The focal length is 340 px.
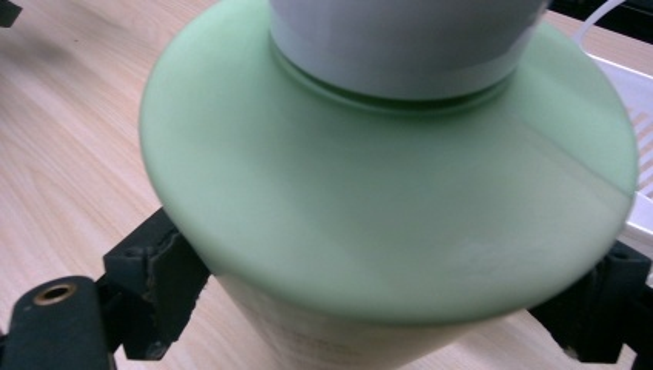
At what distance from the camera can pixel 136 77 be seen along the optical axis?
12.96 inches

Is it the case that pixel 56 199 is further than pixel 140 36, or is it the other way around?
pixel 140 36

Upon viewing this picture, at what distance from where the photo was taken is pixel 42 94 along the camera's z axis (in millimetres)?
312

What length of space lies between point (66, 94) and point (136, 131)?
92 millimetres

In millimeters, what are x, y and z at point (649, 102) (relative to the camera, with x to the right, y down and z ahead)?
(190, -48, 196)

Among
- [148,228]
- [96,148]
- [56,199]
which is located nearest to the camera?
[148,228]

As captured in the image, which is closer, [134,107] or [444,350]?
[444,350]

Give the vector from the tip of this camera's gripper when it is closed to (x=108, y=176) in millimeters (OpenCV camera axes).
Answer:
(-180, -13, 149)

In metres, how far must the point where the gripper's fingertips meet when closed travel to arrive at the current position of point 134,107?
0.28

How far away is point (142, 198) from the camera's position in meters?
0.25

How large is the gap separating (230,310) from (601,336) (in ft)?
0.62

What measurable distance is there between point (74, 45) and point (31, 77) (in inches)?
2.28

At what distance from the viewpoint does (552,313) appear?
0.247ft

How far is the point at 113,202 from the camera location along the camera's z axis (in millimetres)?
248

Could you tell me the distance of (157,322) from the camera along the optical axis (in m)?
0.07

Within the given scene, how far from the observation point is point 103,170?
265 mm

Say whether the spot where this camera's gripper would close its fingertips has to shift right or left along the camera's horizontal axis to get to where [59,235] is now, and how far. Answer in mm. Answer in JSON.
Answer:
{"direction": "left", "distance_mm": 196}

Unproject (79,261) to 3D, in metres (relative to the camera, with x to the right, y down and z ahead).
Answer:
(-0.165, 0.051, 0.222)

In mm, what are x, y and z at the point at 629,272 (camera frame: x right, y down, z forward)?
(57, 16, 62)

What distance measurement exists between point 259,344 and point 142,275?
0.15 meters

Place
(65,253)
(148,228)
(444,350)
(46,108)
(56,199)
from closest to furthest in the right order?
(148,228) < (444,350) < (65,253) < (56,199) < (46,108)

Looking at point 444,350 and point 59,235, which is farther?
point 59,235

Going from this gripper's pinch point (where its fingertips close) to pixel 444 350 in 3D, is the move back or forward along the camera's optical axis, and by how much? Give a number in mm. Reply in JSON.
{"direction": "forward", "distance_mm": 85}

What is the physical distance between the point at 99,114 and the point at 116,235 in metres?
0.13

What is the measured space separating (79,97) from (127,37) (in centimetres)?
10.0

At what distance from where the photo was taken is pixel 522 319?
8.24 inches

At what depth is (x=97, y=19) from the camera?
1.271 ft
